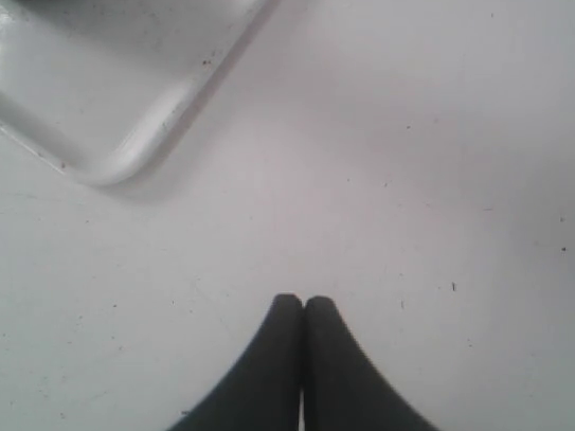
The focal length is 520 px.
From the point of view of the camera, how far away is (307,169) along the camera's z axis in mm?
314

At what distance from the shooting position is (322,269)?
12.26 inches

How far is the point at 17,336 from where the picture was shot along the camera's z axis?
0.985 ft

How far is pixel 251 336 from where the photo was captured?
12.11 inches

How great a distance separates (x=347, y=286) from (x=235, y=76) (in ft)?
0.469

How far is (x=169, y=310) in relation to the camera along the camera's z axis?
306 mm

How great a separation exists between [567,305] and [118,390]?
0.887ft

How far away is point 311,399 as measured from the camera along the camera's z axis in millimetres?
92

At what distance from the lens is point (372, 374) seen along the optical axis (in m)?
0.086

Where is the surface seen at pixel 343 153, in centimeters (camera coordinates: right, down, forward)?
(3.4, -3.8, 31.6)

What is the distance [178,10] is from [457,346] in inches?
10.29

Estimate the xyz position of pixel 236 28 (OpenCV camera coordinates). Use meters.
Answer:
(-0.031, -0.113, 0.313)

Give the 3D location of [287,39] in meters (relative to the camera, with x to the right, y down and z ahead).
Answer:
(0.000, -0.108, 0.317)

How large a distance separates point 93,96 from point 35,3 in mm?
64

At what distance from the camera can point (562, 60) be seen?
32.7cm

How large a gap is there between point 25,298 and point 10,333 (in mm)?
21

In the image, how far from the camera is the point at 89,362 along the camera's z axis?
302 mm

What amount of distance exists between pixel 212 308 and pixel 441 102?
187mm
